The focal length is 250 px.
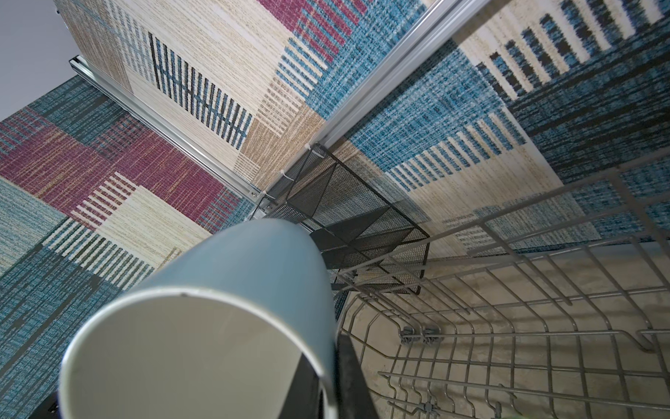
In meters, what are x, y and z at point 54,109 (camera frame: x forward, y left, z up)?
(0.581, 0.676, 0.227)

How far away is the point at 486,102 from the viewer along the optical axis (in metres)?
0.313

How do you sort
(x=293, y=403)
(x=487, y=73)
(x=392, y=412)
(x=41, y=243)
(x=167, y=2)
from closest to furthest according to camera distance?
(x=293, y=403) < (x=487, y=73) < (x=167, y=2) < (x=392, y=412) < (x=41, y=243)

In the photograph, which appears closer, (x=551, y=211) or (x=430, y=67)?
(x=430, y=67)

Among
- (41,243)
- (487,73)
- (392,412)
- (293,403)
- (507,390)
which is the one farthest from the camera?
(41,243)

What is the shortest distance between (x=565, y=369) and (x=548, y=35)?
35.5cm

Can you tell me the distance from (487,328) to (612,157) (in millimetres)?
279

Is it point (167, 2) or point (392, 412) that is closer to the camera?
point (167, 2)

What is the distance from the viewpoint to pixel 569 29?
0.771 ft

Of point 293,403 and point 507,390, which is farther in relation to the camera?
point 507,390

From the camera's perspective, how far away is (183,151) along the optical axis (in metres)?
0.706

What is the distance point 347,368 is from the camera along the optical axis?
7.5 centimetres

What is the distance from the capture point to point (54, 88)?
58.7 centimetres

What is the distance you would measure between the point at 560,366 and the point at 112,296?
0.833 metres

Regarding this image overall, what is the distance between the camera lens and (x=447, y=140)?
14.80 inches

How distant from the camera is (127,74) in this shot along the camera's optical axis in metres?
0.574

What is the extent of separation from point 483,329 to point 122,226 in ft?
2.639

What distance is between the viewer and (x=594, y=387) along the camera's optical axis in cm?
29.3

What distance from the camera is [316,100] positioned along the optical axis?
41.0cm

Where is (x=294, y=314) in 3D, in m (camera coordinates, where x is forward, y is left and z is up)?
(0.072, 0.012, -0.028)

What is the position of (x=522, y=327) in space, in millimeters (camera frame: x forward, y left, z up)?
(386, -281, -165)

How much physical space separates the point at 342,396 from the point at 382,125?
0.382 m

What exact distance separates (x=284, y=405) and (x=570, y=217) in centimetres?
47.9
